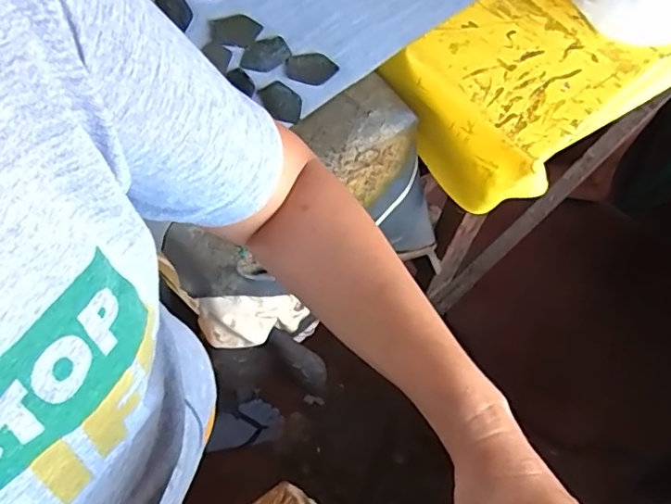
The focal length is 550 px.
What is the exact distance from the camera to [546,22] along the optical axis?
64.3cm

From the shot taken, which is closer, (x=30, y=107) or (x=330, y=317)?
(x=30, y=107)

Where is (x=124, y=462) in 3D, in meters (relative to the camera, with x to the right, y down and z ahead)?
(-0.121, 0.121, 0.315)

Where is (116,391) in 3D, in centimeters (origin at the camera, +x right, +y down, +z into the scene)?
(-10.1, 6.4, 25.5)

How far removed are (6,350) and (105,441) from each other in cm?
7.7

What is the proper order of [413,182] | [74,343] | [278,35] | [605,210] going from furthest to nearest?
[605,210] > [413,182] > [278,35] > [74,343]

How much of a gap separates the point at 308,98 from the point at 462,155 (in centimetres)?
18.3

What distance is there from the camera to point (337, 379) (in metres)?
1.299

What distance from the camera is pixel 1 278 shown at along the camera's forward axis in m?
0.205

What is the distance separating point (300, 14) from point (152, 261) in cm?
42.3

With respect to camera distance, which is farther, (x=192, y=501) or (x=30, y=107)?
(x=192, y=501)

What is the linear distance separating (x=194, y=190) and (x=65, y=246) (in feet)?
0.276

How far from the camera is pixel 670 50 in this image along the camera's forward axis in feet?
2.095

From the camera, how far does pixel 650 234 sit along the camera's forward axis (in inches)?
56.11

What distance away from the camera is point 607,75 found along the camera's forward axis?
61.2cm

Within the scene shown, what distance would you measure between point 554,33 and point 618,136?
14.71 inches

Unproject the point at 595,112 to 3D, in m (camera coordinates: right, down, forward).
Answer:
(0.279, -0.150, 0.592)

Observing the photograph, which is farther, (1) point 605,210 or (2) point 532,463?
(1) point 605,210

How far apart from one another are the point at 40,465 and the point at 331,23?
513 millimetres

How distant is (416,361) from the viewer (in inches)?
11.69

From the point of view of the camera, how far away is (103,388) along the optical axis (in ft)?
0.810

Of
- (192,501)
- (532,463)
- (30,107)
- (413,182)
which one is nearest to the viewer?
(30,107)

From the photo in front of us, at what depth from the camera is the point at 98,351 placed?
0.244 meters
